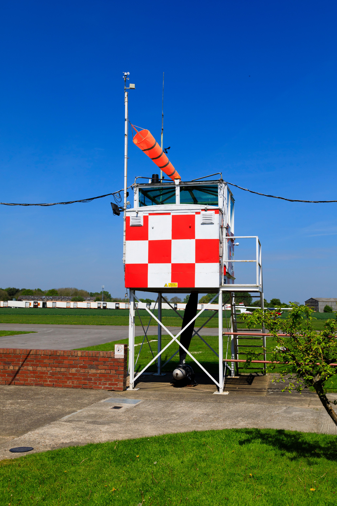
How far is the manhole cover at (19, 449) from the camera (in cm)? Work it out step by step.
Edges: (9, 450), (33, 449)
Physical span: about 36.2 cm
Span in pixels = sqrt((33 - 9)^2 + (450 - 449)^2) = 24 px
Focal length: about 400 px
Distance = focal length * physical span / span in pixels = 400 * 36.2 / 24 = 603.3 cm
